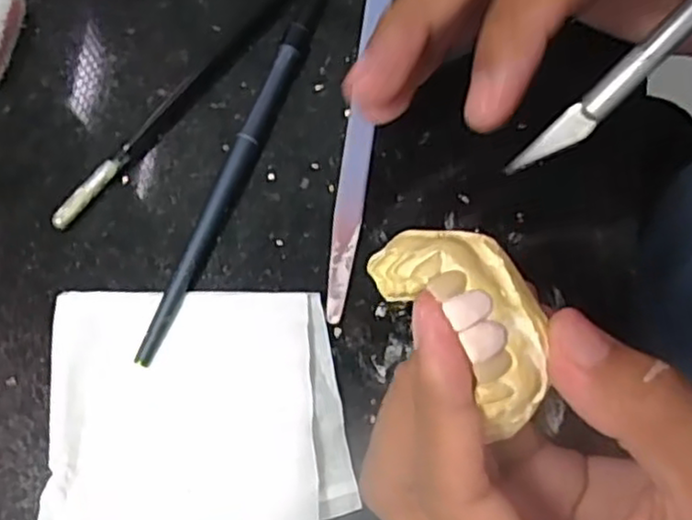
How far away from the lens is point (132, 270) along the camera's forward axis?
0.235 m

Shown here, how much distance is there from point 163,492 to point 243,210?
97 mm

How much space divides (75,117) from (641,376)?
0.199 meters

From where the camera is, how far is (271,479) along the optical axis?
21.1 cm

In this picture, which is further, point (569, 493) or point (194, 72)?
point (194, 72)

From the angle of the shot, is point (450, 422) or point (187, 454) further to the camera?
point (187, 454)

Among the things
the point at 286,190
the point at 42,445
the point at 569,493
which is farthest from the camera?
the point at 286,190

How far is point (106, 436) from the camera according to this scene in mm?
211

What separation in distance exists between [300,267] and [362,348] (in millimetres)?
34

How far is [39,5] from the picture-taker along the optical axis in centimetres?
26.0

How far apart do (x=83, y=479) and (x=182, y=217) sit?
0.092m

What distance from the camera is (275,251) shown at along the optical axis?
238mm

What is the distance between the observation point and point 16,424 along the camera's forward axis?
0.219 meters

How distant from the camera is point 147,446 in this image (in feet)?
0.697

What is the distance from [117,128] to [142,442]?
4.37 inches

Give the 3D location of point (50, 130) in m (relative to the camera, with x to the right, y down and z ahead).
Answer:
(-0.105, -0.046, 0.246)

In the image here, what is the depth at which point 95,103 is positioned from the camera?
9.81 inches

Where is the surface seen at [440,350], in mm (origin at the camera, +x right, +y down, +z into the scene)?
(20, 19, 150)

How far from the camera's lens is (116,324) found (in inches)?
8.79

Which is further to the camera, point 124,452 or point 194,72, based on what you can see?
point 194,72

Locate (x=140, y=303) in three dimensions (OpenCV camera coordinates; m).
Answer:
(-0.068, 0.014, 0.228)

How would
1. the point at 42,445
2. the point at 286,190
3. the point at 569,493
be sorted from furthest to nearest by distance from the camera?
the point at 286,190, the point at 42,445, the point at 569,493

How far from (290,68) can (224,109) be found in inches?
1.07
